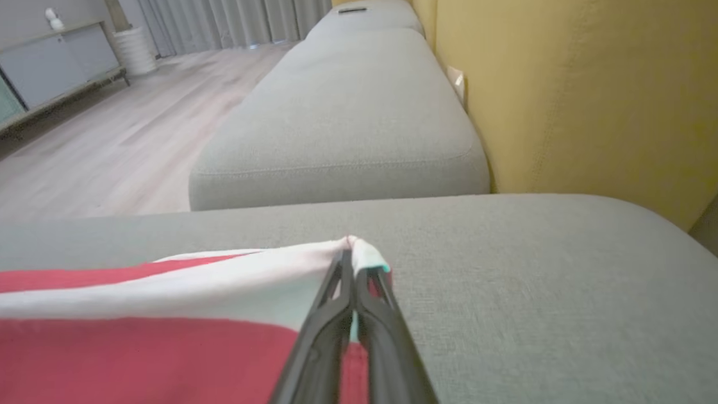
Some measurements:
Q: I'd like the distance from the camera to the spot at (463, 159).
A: around 54.6 centimeters
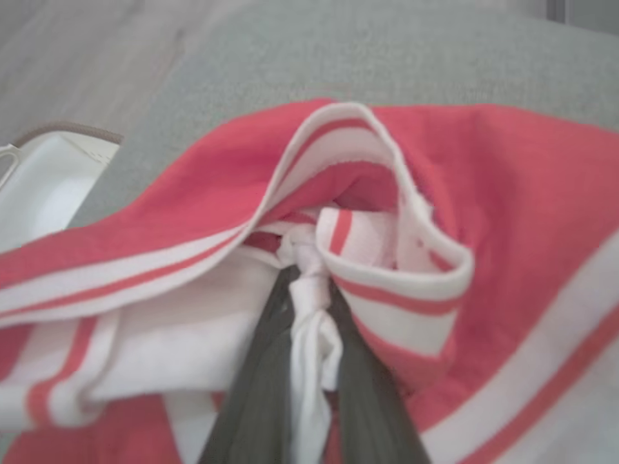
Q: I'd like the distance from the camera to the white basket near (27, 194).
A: around 44.5 centimeters
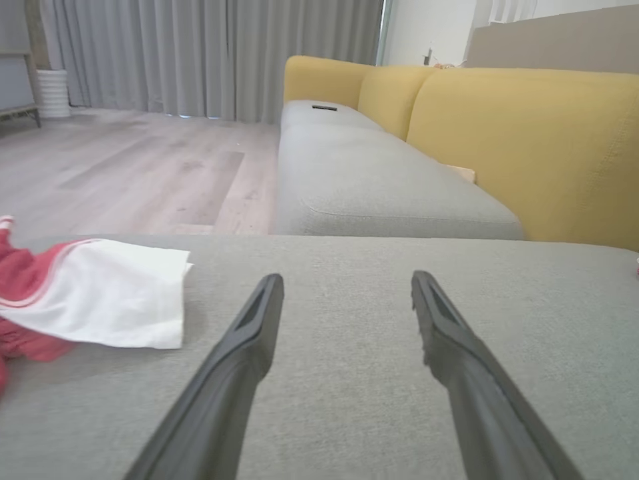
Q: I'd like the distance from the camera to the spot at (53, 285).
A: around 25.1 centimeters
